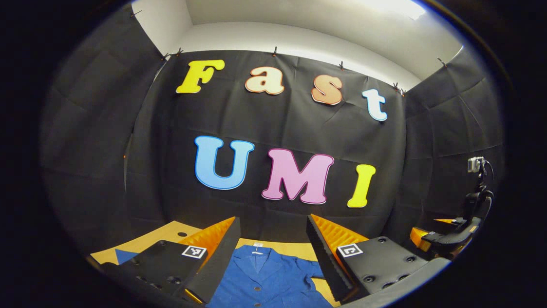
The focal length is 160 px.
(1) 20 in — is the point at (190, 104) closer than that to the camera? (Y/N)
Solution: N
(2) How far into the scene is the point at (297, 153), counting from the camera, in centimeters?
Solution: 83
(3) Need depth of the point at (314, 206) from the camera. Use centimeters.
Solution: 84
